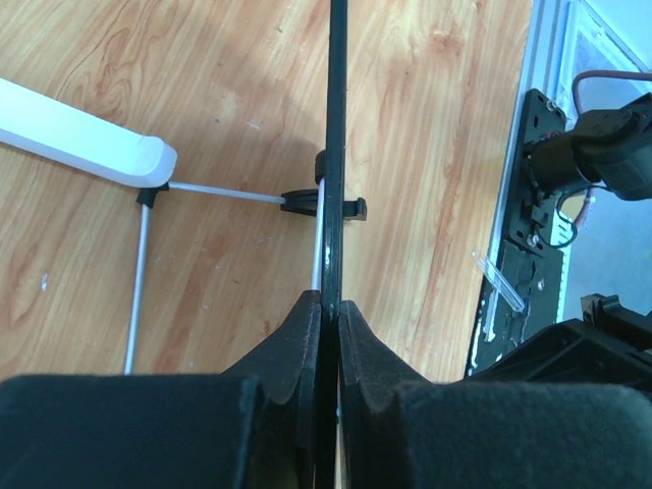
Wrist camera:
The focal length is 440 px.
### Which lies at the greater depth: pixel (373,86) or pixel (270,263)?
Pixel (373,86)

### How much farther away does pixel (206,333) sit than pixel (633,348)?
9.9 centimetres

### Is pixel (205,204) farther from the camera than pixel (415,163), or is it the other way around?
Pixel (415,163)

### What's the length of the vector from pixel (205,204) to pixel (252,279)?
6.4 centimetres

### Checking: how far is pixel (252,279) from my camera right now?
32.4 centimetres

